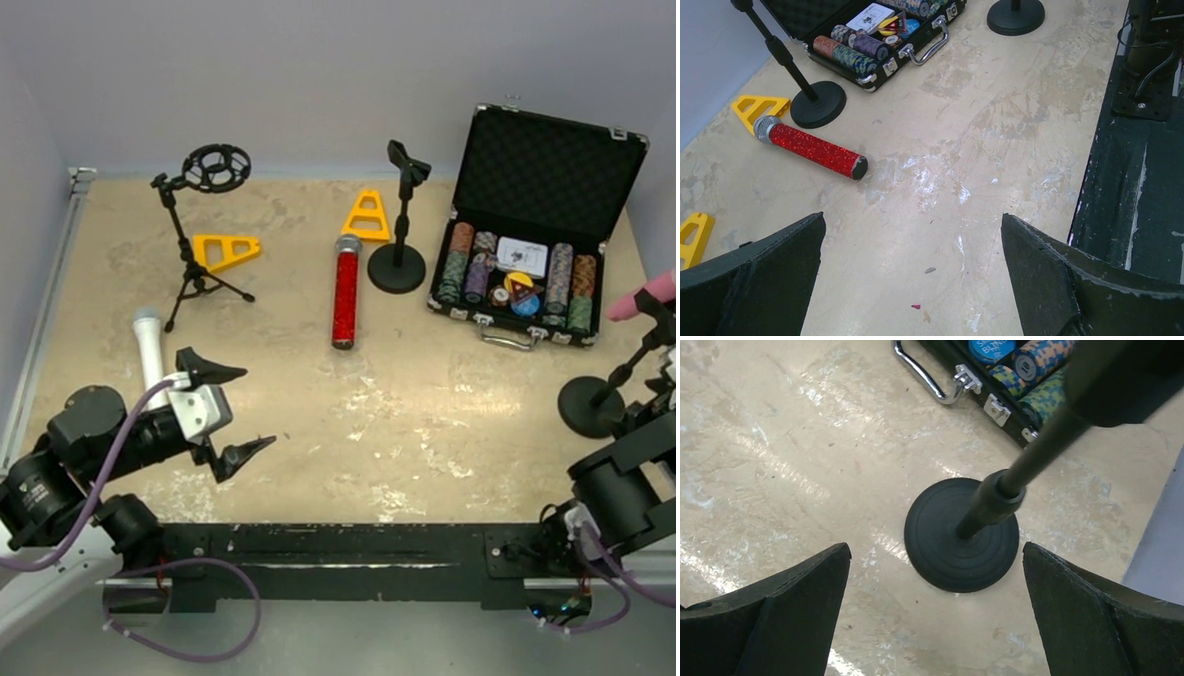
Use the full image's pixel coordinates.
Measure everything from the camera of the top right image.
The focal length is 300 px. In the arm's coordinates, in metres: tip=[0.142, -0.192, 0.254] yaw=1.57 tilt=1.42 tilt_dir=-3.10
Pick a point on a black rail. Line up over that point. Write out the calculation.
Black rail: at (1145, 140)
Going straight down, the gripper lands at: (966, 302)
Error right in the image ≈ 0.256 m
Error up in the image ≈ 0.192 m
Image right, in the arm's axes = (cos(yaw), sin(yaw)) = (cos(1.57), sin(1.57)) = (0.001, 1.000)
Image up, in the arm's axes = (-sin(yaw), cos(yaw)) = (-1.000, 0.001)
Move = error right · image right + error up · image up = 0.256 · (0.001, 1.000) + 0.192 · (-1.000, 0.001) = (-0.192, 0.256) m
New position = tip + move = (0.142, -0.192) + (-0.192, 0.256) = (-0.050, 0.064) m
Length of the move = √((-0.192)² + 0.256²) = 0.320 m
Lined up before moving (within 0.02 m)? 0.320 ≥ 0.02, so no
